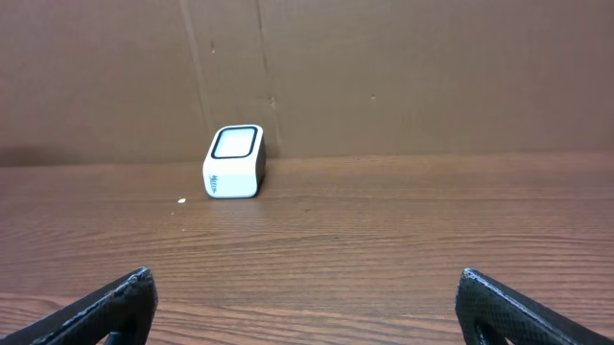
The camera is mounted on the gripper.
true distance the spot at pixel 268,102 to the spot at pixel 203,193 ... 21.5 centimeters.
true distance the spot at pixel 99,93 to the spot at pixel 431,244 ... 70.9 centimeters.
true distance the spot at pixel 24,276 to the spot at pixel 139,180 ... 26.1 centimeters.
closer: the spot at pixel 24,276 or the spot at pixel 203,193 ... The spot at pixel 24,276.
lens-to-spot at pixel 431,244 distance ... 37.5 centimeters.
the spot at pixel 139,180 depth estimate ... 62.4 centimeters.
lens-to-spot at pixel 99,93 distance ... 66.4 centimeters.
